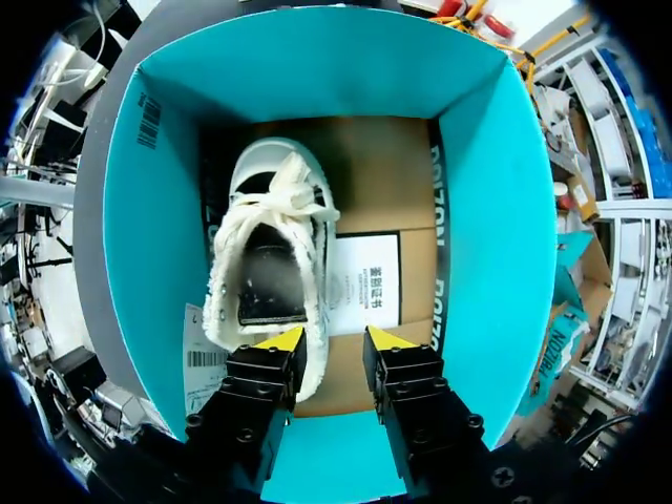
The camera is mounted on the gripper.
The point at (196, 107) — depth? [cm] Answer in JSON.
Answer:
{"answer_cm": 14.7}
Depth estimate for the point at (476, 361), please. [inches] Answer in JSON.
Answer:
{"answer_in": 6.7}
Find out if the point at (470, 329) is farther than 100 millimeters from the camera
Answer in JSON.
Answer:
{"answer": true}
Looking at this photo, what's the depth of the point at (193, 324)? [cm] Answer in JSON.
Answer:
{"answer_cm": 15.2}
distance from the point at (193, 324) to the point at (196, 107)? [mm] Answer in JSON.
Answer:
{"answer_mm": 199}
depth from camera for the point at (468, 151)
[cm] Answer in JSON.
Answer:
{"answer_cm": 17.1}
